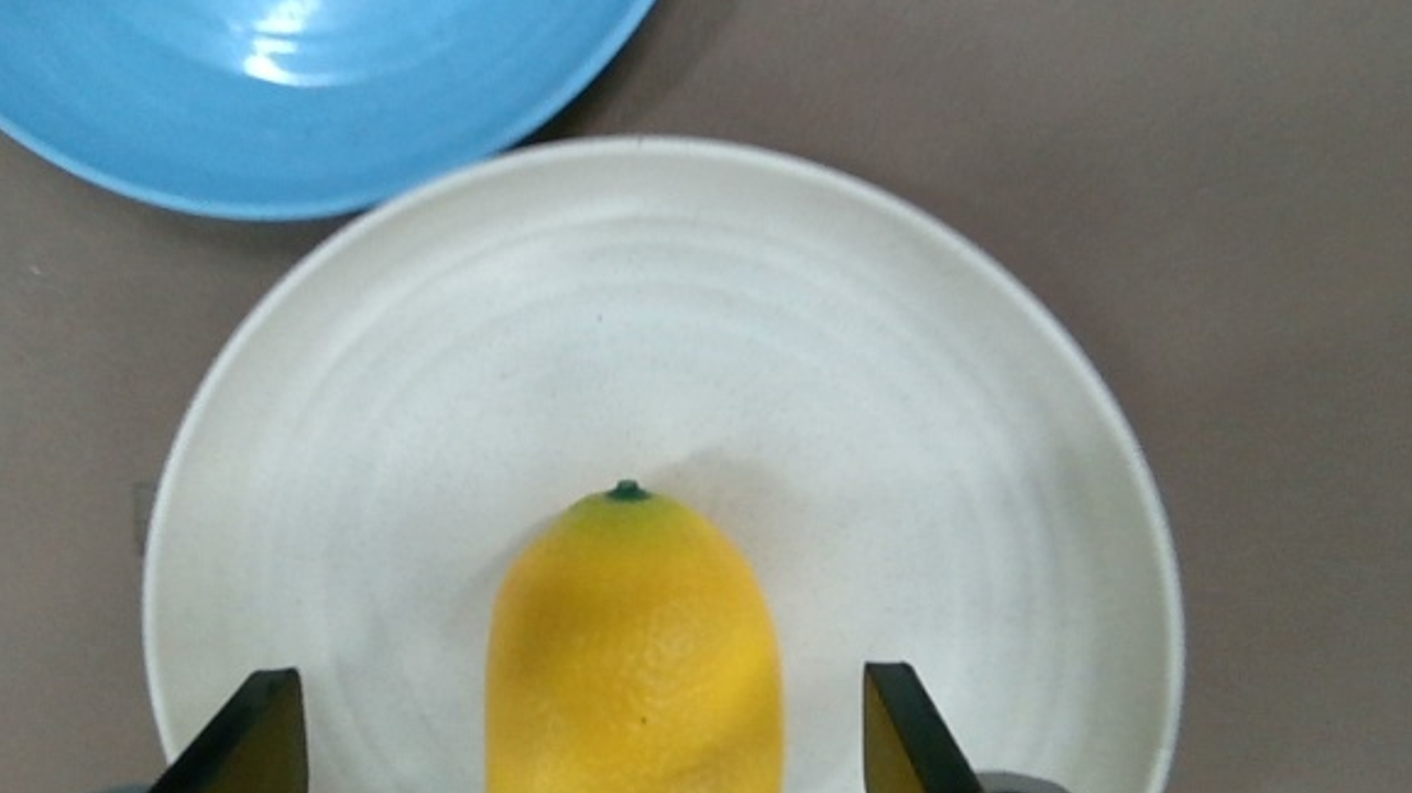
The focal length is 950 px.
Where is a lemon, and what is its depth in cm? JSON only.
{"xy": [632, 723], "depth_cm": 16.8}
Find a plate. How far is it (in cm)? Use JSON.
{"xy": [715, 321], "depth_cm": 20.3}
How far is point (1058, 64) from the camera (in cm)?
20.7
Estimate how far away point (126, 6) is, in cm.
21.0
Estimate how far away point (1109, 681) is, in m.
0.199
